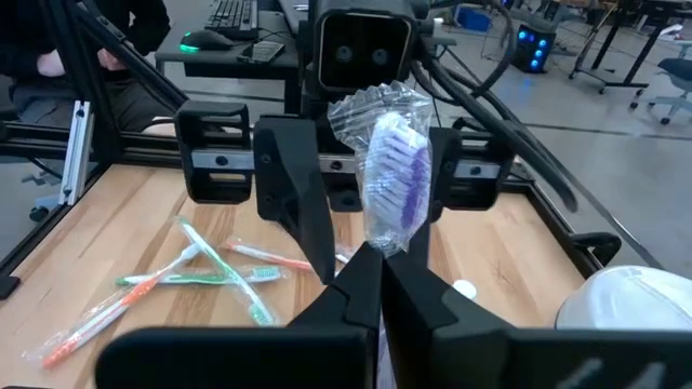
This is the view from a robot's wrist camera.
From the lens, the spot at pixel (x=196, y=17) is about 1067 millimetres away.
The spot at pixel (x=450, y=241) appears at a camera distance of 524 millimetres.
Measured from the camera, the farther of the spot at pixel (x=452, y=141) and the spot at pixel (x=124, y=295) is the spot at pixel (x=124, y=295).
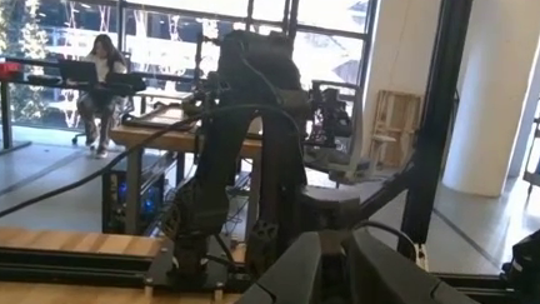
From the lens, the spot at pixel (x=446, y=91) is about 584 millimetres away.
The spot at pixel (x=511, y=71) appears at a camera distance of 3619 millimetres.
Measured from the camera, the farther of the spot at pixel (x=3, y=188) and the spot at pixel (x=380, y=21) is the spot at pixel (x=380, y=21).
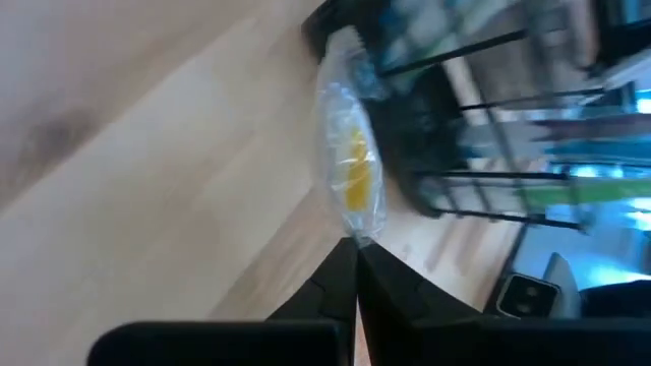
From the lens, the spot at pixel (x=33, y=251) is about 115 millimetres away.
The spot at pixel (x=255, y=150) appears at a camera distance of 163 millimetres.
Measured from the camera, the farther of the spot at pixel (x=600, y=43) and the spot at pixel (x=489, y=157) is the spot at pixel (x=489, y=157).
